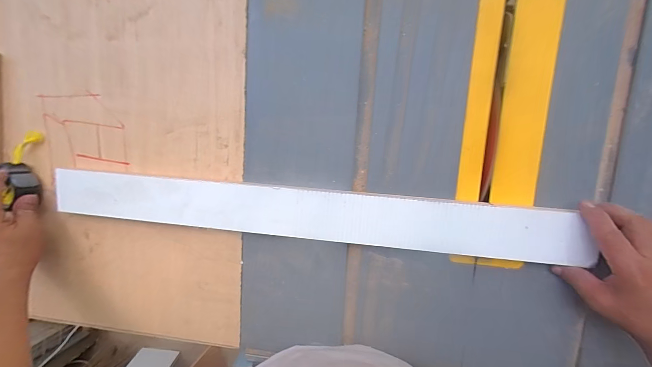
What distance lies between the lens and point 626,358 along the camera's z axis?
13.91 inches

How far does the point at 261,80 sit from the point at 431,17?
231mm

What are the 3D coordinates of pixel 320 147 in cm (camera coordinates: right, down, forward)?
(-0.7, -5.0, 39.2)

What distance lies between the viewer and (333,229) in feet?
1.25

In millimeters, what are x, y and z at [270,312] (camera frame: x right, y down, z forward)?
(-84, 195, 431)

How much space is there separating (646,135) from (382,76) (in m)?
0.32

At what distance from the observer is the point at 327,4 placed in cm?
35.9

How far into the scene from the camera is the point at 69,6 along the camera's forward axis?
39.6 centimetres

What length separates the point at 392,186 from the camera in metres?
0.38

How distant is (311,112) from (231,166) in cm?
13.8

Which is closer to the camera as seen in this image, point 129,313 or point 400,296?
point 400,296

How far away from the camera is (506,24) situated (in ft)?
1.14

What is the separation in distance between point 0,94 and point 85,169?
0.16 meters

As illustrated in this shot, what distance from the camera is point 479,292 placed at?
38.4 centimetres

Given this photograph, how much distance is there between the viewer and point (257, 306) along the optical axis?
433 millimetres

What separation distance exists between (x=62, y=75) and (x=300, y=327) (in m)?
0.51

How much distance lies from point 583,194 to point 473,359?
0.26 meters

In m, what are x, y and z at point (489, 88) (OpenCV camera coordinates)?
(0.205, -0.119, 0.358)

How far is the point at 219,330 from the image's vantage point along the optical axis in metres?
0.45

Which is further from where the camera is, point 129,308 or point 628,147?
point 129,308

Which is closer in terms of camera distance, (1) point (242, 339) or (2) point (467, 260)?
(2) point (467, 260)
